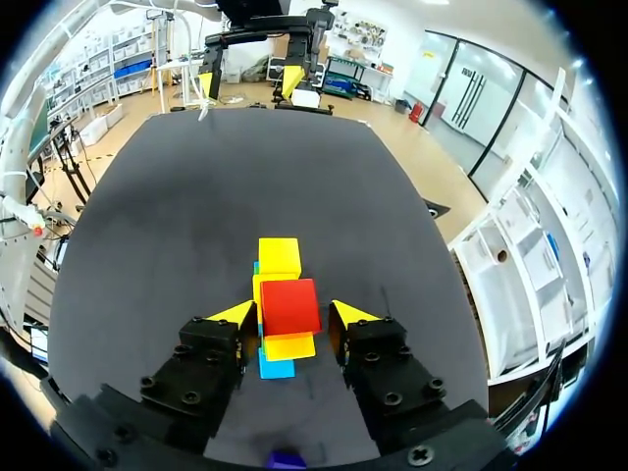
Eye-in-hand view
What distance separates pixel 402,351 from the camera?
Pixel 402,351 sits about 2.5 inches away.

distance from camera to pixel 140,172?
That's 11.6 inches.

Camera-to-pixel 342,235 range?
Pixel 342,235 sits about 11.3 inches away.

